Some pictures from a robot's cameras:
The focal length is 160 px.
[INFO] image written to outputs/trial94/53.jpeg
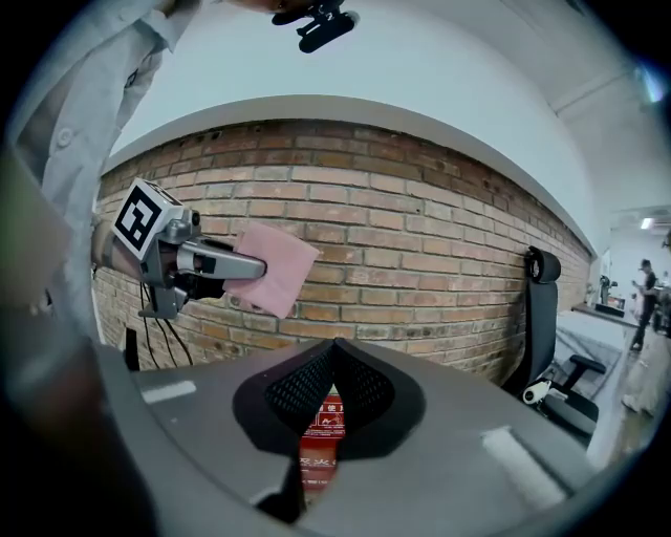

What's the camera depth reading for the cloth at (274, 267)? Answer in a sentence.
It's about 200 mm away.
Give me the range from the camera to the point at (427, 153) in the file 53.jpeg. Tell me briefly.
About 454 mm from the camera.
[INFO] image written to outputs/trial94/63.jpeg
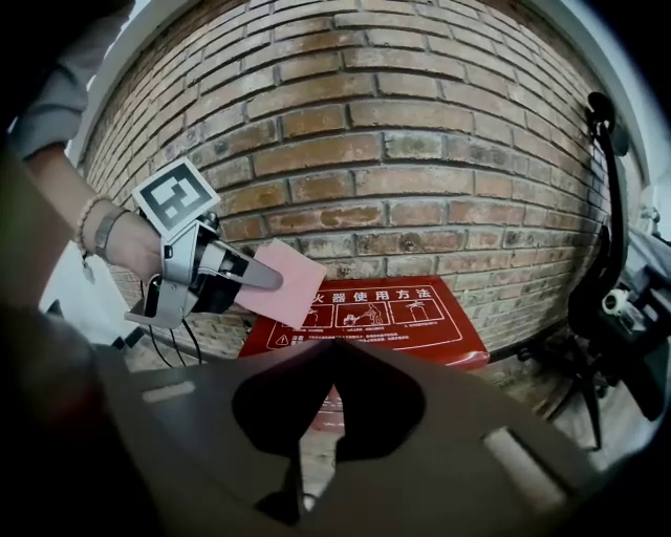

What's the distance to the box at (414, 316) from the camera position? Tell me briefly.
Estimated at 228 mm.
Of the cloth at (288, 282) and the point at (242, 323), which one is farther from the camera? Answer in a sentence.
The more distant is the point at (242, 323).
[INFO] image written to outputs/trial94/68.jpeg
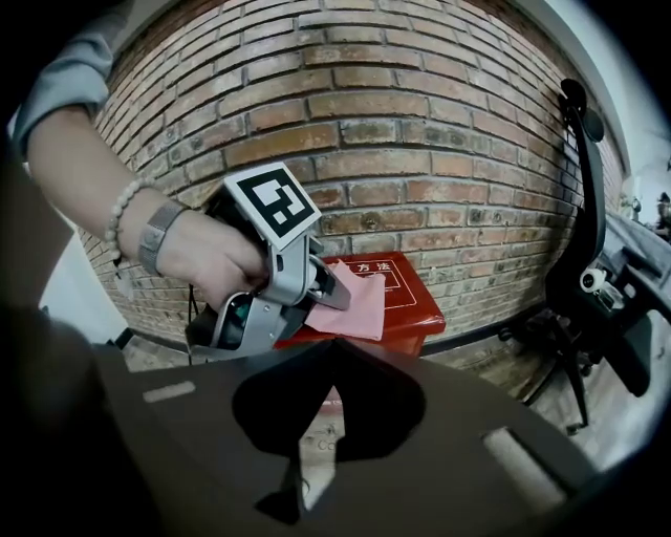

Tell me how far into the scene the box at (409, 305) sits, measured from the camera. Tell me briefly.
Looks like 220 mm.
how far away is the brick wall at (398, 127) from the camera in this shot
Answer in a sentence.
The depth is 241 mm.
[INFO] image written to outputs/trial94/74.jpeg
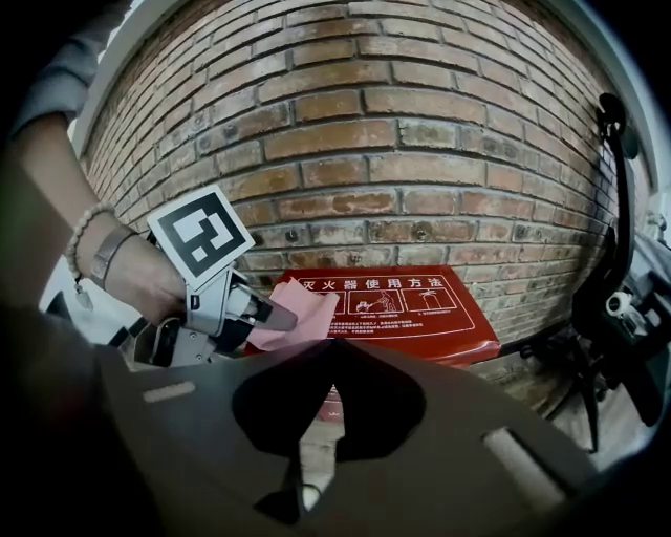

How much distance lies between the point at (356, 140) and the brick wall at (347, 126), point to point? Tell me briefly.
~29 mm
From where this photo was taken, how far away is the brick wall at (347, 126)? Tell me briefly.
219 mm from the camera.
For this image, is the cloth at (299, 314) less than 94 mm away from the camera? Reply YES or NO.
NO.
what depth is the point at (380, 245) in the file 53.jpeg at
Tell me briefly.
About 463 mm.
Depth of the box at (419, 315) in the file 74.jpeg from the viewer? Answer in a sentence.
I'd estimate 210 mm.
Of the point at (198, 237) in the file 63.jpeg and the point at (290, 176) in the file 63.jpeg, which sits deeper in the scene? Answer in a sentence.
My answer is the point at (290, 176) in the file 63.jpeg.
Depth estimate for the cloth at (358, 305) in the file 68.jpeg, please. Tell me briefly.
Around 217 mm.
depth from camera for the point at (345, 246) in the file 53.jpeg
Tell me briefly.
Around 458 mm.
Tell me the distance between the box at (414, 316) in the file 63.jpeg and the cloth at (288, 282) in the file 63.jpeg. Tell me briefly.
199 mm
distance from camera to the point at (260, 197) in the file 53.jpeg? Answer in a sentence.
The depth is 438 mm.
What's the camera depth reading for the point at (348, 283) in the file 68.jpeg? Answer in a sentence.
Its depth is about 233 mm.
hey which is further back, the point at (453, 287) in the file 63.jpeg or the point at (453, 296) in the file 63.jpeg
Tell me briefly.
The point at (453, 287) in the file 63.jpeg, I'd say.
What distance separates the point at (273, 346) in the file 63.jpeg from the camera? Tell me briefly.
Close to 210 mm.
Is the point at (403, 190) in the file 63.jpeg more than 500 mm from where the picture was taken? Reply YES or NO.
NO.
